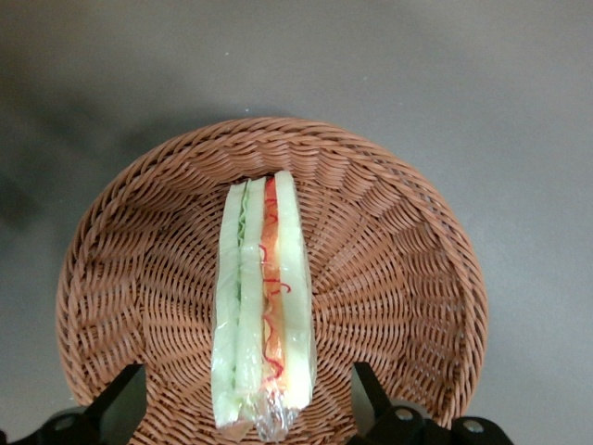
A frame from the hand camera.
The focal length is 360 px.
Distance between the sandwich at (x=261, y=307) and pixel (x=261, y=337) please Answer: about 0.017 m
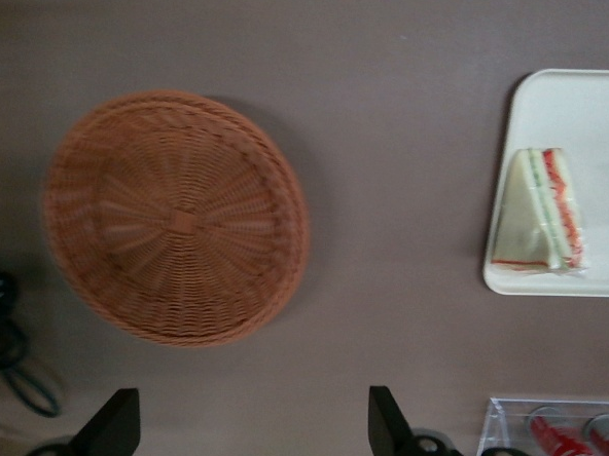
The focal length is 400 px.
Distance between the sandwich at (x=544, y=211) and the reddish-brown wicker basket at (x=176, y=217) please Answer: about 0.400 m
